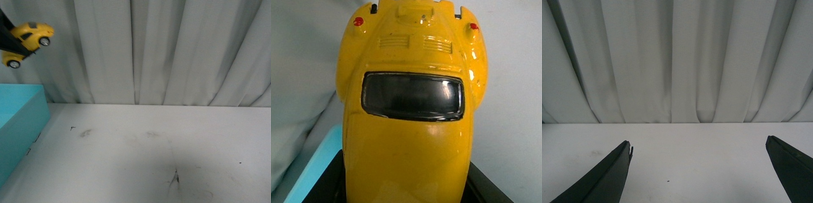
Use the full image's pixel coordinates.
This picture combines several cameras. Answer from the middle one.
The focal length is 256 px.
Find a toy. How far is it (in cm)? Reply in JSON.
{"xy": [412, 133], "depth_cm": 6.6}
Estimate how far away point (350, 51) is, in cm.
7.6
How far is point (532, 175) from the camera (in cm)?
29.1
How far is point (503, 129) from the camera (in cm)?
30.1
